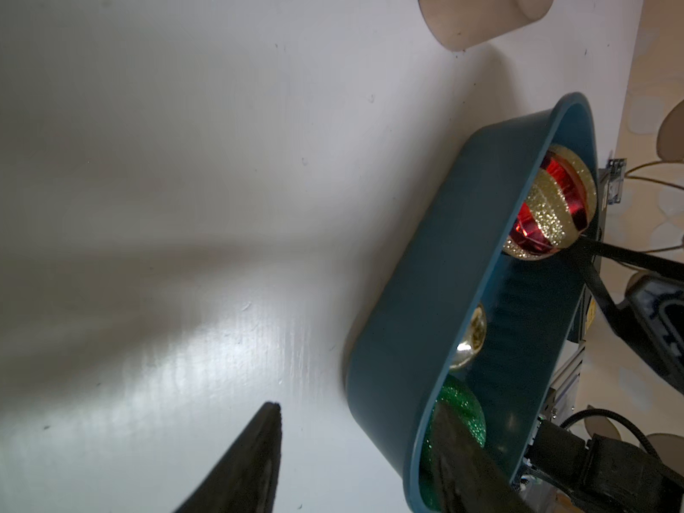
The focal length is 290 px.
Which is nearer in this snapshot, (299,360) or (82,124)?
(82,124)

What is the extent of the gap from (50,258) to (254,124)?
7.8 centimetres

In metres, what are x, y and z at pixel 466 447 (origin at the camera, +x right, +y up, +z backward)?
(0.032, -0.045, -0.071)

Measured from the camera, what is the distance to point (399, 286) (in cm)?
17.0

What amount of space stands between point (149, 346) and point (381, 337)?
0.350ft

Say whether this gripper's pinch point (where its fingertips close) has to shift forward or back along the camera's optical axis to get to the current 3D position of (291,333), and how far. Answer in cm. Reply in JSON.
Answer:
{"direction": "forward", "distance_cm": 5.2}

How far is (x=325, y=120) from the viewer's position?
0.443ft

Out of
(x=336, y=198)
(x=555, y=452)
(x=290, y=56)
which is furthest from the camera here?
(x=555, y=452)

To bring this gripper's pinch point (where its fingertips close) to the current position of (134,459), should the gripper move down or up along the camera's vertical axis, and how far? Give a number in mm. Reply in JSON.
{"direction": "down", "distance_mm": 24}

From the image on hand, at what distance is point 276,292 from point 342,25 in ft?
0.394

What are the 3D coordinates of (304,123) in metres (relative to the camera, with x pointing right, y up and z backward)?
(-0.016, 0.056, -0.129)

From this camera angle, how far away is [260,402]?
144 millimetres

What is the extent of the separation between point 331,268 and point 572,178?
0.580 feet

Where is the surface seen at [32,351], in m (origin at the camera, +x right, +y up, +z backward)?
(-0.096, -0.027, -0.094)

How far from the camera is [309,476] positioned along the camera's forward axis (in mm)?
171

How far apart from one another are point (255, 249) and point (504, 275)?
25.6 centimetres

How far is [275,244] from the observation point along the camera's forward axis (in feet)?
0.435

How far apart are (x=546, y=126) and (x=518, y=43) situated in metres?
0.123

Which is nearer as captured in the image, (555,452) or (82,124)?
(82,124)

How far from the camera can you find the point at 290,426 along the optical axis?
0.515 ft

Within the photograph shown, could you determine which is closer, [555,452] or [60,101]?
[60,101]

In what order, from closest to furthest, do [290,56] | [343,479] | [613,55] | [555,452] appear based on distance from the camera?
[290,56]
[343,479]
[555,452]
[613,55]

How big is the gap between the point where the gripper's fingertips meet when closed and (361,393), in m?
0.066

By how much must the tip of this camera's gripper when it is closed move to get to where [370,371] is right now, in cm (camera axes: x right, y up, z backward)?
(1.0, -0.8, -6.1)

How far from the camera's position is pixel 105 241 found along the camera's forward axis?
0.324 feet

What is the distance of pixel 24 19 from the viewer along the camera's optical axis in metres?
0.081

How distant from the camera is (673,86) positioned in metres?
0.465
